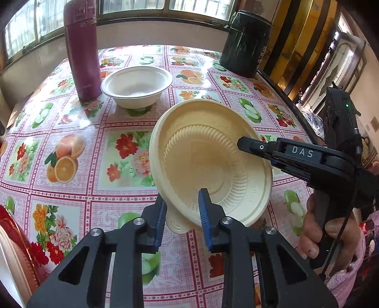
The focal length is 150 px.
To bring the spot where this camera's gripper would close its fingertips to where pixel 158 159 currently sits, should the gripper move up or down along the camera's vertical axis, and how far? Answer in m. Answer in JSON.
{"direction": "up", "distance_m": 0.031}

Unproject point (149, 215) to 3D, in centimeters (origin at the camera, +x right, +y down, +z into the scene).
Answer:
(-2.1, 3.8, 8.5)

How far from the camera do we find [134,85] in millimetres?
270

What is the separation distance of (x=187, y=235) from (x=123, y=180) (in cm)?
10.2

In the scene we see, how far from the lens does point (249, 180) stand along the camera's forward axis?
0.16 metres

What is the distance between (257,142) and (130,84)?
10.31 inches

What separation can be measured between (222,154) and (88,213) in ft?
0.61

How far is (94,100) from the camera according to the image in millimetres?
251

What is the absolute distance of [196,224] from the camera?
9.9 cm

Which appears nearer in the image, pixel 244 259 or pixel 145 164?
pixel 244 259

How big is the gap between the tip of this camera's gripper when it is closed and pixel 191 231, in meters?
0.06

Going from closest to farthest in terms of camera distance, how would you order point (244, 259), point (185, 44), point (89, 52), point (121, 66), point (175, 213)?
point (244, 259) → point (175, 213) → point (89, 52) → point (121, 66) → point (185, 44)

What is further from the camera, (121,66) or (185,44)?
(185,44)

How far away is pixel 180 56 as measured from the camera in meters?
0.44

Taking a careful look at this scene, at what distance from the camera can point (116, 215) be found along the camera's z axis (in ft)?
0.49

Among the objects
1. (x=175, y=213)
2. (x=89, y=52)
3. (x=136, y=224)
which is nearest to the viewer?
(x=136, y=224)

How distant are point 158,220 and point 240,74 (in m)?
0.52

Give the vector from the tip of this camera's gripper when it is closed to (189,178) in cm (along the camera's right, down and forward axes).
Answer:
(0.8, -1.0, 3.1)

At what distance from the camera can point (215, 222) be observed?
0.253 ft

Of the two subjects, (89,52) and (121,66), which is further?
(121,66)

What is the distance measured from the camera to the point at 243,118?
171 mm

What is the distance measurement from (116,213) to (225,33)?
4.687 feet

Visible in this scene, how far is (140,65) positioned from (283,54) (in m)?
1.33

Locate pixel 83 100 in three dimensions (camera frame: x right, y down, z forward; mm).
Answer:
(-211, -116, 246)

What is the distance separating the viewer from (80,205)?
0.14 meters

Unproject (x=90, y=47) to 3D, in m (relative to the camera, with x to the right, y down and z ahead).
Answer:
(-0.163, -0.192, 0.166)

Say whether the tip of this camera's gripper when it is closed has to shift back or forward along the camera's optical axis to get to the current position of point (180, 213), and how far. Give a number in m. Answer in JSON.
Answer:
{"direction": "back", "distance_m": 0.028}
